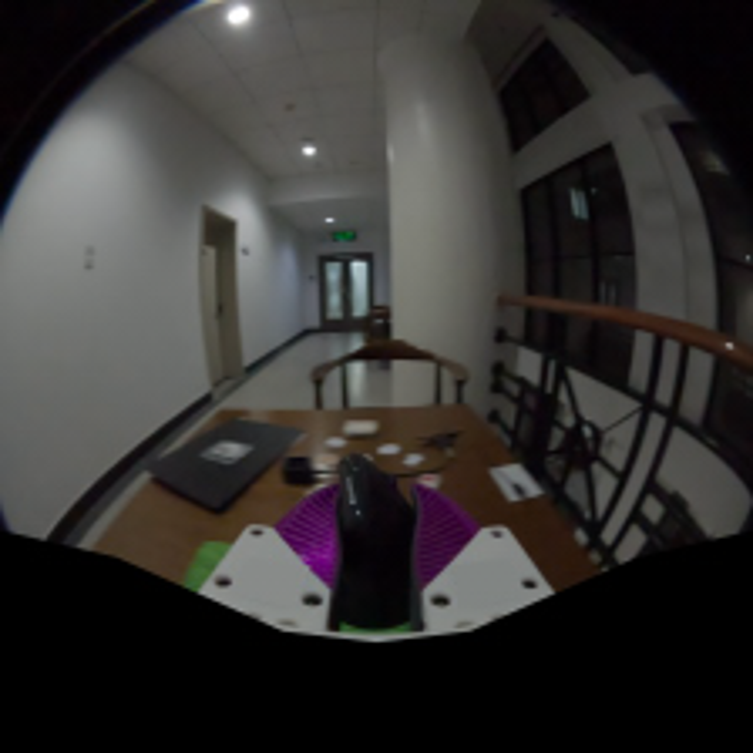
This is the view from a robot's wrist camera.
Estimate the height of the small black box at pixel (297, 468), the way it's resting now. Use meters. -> roughly 0.030 meters
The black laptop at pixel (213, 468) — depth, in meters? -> roughly 0.458 meters
